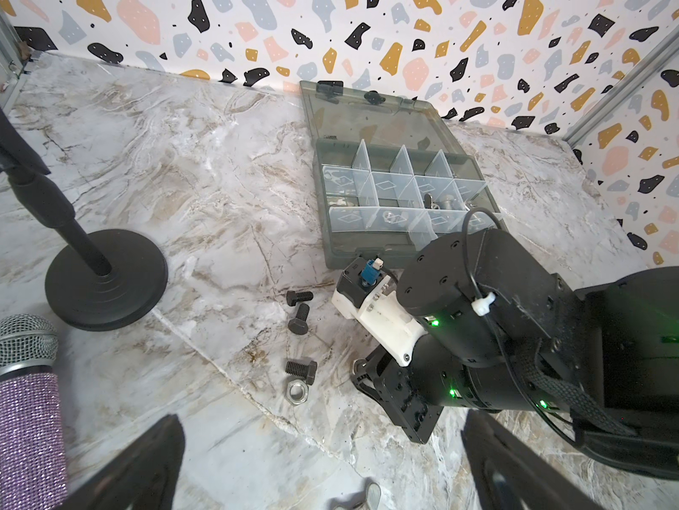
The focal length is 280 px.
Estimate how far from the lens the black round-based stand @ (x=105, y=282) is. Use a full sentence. The estimated depth of the black round-based stand @ (x=105, y=282) from the camera is 29.3 cm.
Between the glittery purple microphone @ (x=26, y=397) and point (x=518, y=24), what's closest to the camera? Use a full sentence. Checking the glittery purple microphone @ (x=26, y=397) against point (x=518, y=24), the one with less depth is the glittery purple microphone @ (x=26, y=397).
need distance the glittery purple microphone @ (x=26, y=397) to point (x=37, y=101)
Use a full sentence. As the crow flies, the glittery purple microphone @ (x=26, y=397) to point (x=37, y=101) is 40.0 cm.
